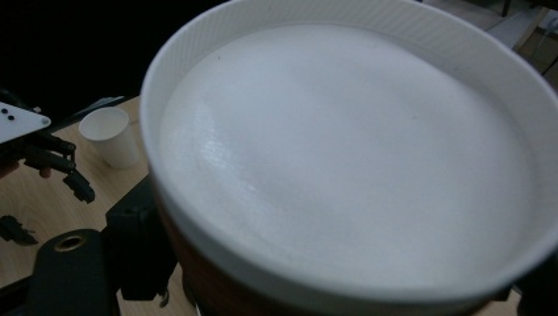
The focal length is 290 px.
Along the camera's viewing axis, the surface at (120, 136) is 460 mm out.
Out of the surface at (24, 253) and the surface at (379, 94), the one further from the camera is the surface at (24, 253).
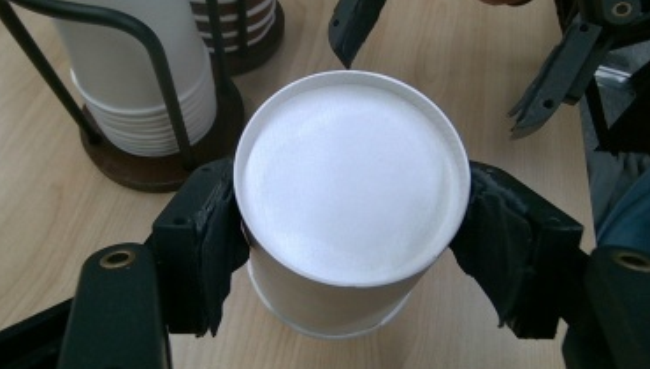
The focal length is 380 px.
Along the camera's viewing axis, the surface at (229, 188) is 87 mm out.
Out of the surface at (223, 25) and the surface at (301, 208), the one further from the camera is the surface at (223, 25).
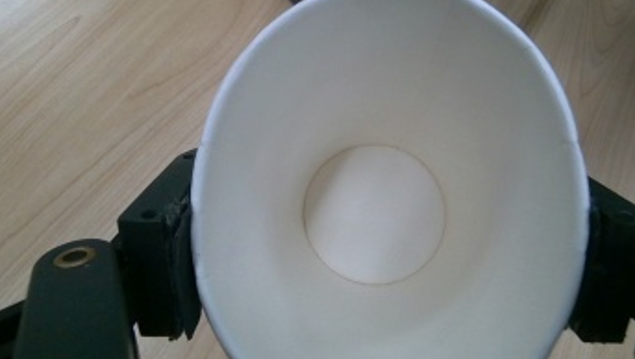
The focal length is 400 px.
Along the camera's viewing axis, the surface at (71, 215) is 189 mm out.
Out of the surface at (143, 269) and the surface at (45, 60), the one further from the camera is the surface at (45, 60).
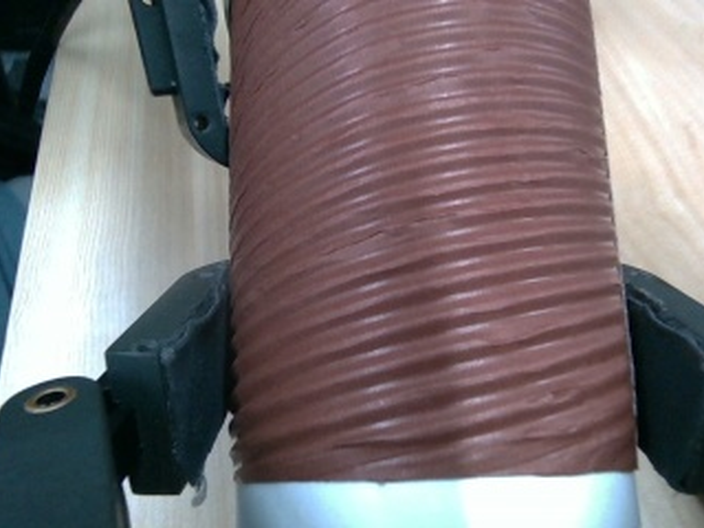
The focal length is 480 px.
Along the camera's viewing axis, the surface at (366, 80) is 65 mm out.
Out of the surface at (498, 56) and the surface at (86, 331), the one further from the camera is the surface at (86, 331).
